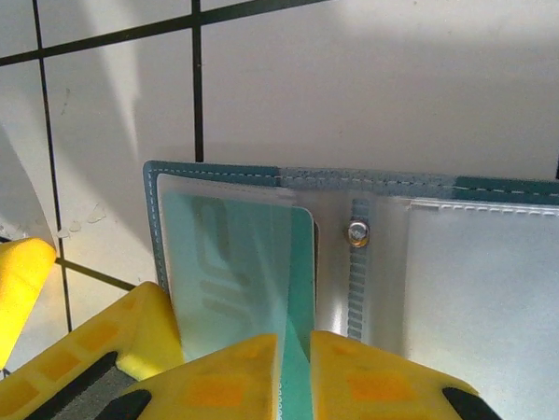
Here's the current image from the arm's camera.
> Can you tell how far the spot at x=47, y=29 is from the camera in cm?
16.4cm
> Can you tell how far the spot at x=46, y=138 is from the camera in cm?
17.9cm
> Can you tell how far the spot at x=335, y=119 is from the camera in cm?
9.5cm
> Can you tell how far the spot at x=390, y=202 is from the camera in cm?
8.7cm
